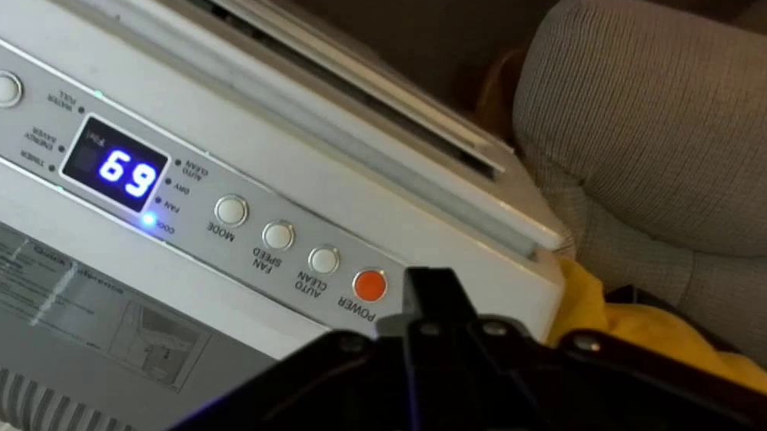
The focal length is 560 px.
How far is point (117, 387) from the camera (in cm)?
34.5
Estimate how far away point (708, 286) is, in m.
0.69
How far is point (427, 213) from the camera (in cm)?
27.6
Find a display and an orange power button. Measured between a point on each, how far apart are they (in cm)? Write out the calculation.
Display: at (114, 165), depth ≈ 26.4 cm
Orange power button: at (370, 280), depth ≈ 28.1 cm
Difference across the image ≈ 13.3 cm
Depth difference = 28.1 - 26.4 = 1.7 cm
Total distance = √(difference across the image² + depth difference²) = √(13.3² + 1.7²) = 13.4 cm
